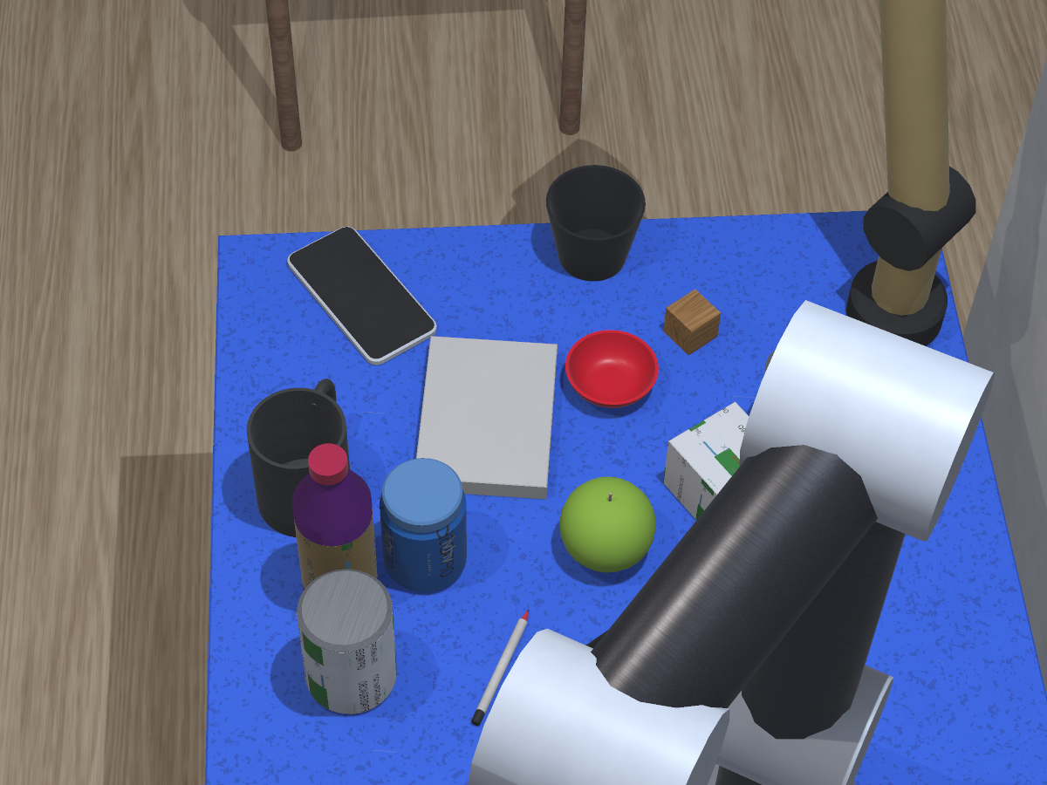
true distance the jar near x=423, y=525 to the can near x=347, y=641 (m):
0.12
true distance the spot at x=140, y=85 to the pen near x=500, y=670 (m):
1.48
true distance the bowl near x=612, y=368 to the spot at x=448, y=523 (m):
0.28
